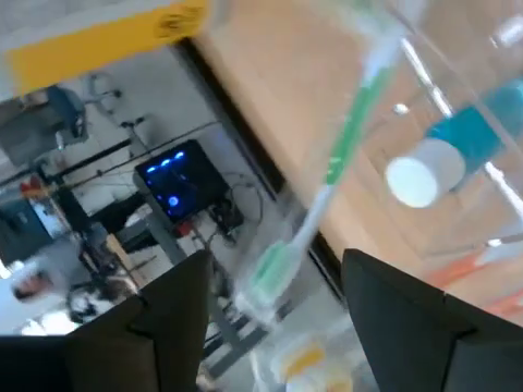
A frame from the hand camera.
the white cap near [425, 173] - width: 0.8in
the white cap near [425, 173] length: 1.1in
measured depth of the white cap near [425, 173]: 5.0in
